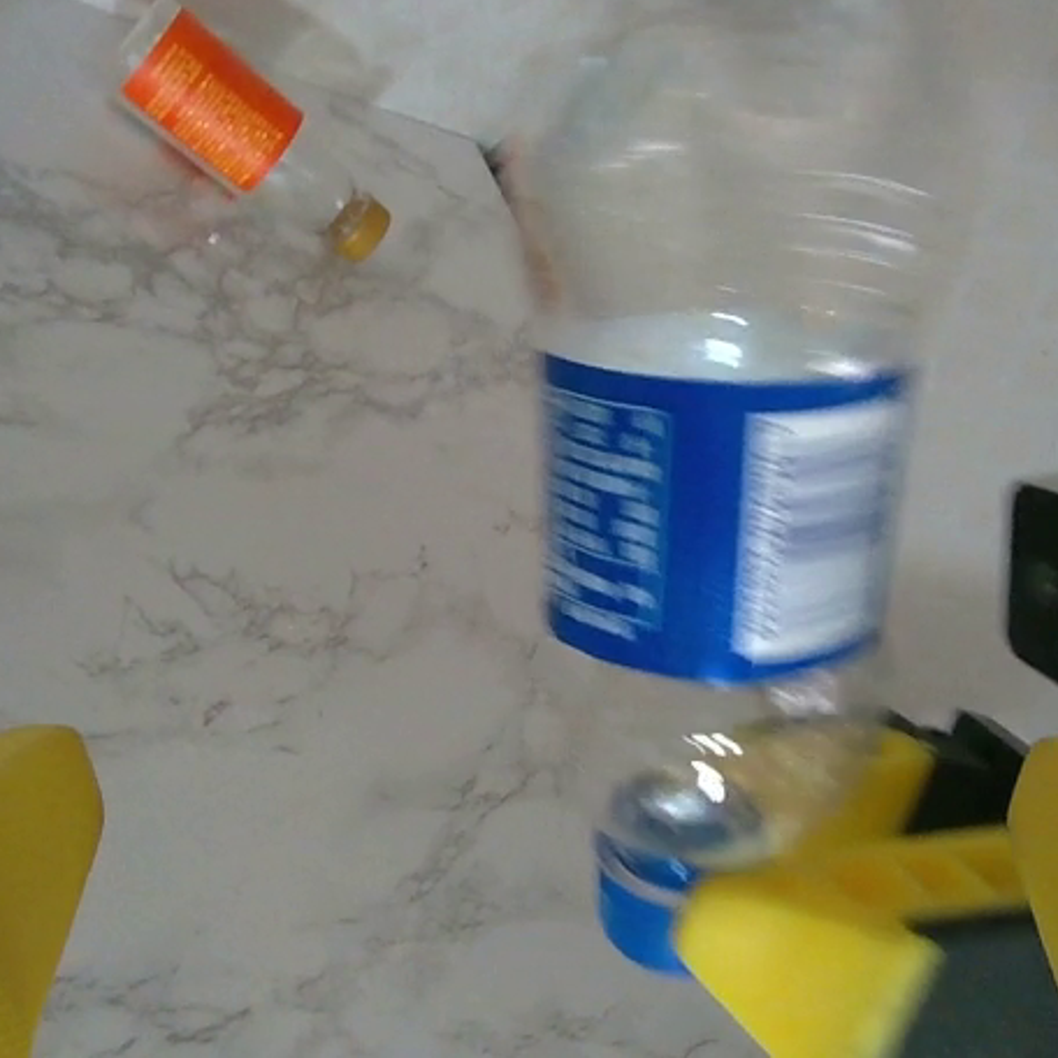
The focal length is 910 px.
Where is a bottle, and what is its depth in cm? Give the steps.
Position in the image: (189, 84)
Opposite edges: (217, 179), (288, 100)
Size in pixels = √((288 - 217)² + (179 - 100)²) = 106 px
True size ≈ 5.6 cm
Distance = focal length · true size / size in pixels = 910 · 5.6 / 106 = 48.1 cm
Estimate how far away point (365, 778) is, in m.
0.39
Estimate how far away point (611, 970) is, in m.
0.44
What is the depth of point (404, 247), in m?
0.61
